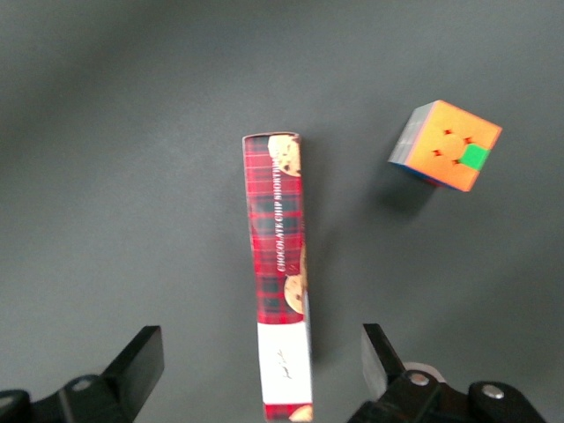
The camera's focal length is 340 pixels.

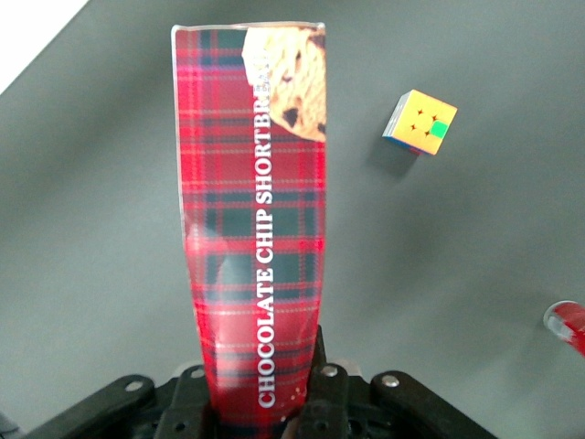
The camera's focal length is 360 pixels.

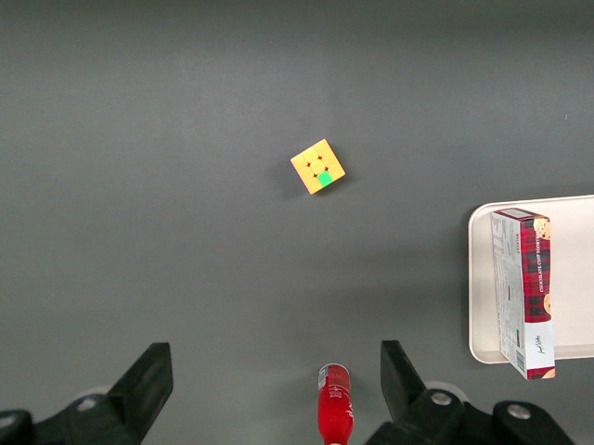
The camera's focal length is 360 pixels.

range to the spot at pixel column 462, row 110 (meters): 0.528
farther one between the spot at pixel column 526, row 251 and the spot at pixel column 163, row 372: spot at pixel column 526, row 251
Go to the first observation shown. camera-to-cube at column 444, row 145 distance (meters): 0.270
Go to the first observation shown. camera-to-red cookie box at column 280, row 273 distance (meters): 0.256
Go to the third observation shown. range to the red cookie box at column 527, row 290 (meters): 0.489
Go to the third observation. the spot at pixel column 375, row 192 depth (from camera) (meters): 0.552
